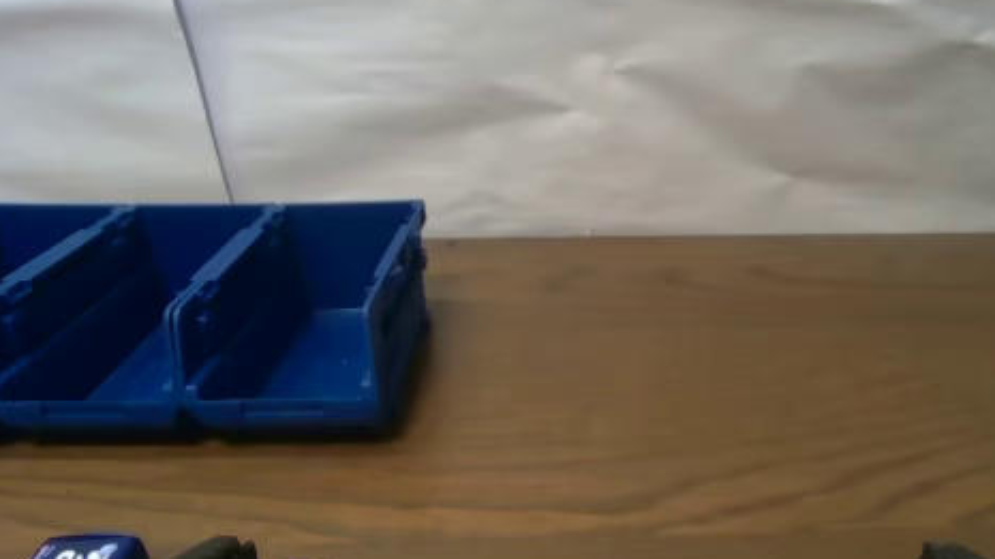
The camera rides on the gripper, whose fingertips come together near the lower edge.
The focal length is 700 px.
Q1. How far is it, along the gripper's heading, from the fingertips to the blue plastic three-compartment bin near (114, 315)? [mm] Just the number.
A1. 305

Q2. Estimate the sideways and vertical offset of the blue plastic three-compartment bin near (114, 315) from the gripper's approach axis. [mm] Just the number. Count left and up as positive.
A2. 303, -123

